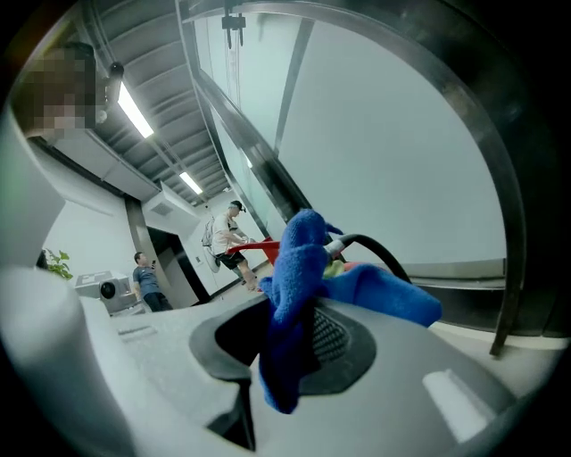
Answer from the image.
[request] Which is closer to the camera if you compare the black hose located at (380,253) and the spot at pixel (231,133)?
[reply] The black hose located at (380,253)
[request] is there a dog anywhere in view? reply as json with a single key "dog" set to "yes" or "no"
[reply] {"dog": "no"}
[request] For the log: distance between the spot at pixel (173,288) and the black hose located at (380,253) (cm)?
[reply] 589.0 cm
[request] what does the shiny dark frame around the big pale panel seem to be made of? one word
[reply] metal
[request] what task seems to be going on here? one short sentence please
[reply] a blue cloth is being handled by the gripper.
